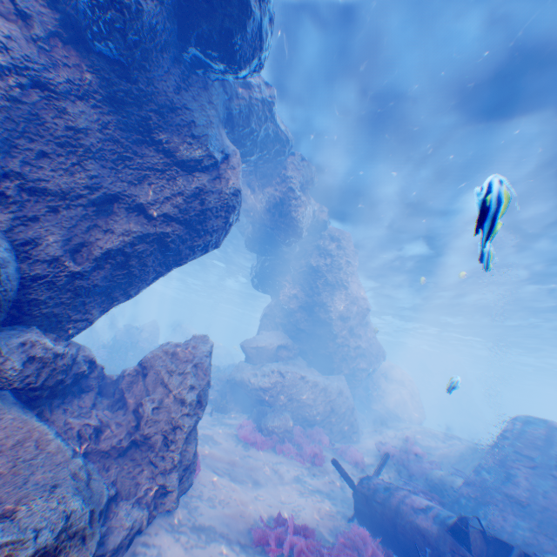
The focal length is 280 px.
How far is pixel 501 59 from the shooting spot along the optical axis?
777cm

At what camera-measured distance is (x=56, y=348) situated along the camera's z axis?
479cm

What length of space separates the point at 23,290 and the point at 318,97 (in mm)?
10493

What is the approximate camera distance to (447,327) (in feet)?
111

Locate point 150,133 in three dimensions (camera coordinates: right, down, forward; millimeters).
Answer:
(-2775, -3132, 6020)

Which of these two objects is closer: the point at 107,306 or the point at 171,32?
the point at 171,32

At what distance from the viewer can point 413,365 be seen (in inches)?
1984

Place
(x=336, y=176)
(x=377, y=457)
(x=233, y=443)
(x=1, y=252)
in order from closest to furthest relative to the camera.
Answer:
(x=1, y=252) → (x=233, y=443) → (x=336, y=176) → (x=377, y=457)

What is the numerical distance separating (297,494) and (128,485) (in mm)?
6341

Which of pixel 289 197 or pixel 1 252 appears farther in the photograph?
pixel 289 197

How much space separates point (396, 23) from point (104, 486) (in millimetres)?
12409

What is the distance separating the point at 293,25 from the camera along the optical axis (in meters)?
8.27

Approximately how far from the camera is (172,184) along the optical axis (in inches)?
255

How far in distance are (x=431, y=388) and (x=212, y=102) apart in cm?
5295

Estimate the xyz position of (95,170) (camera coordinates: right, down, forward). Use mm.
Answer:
(-3567, -2109, 5422)

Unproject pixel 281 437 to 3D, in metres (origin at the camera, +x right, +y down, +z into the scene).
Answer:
(0.14, 7.41, 12.99)

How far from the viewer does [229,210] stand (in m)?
7.56

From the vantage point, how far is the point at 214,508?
7.41 m

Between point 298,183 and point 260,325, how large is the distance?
36.0ft

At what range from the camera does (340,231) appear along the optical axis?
59.6 ft

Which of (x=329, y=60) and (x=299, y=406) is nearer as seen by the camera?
(x=329, y=60)

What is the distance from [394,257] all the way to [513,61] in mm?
13454

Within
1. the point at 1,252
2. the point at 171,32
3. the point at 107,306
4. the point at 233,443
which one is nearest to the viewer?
the point at 1,252
